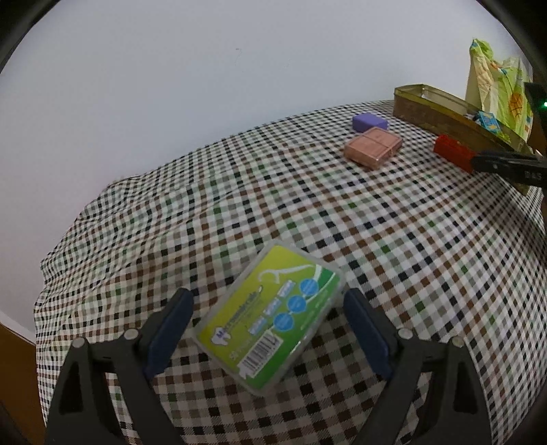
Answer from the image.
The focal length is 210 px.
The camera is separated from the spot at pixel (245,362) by 4 inches.
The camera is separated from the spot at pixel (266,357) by 4 inches.
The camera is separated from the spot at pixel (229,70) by 9 inches.
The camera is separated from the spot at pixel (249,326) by 4 inches.
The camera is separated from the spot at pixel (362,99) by 13 inches.
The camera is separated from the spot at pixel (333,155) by 9 inches.
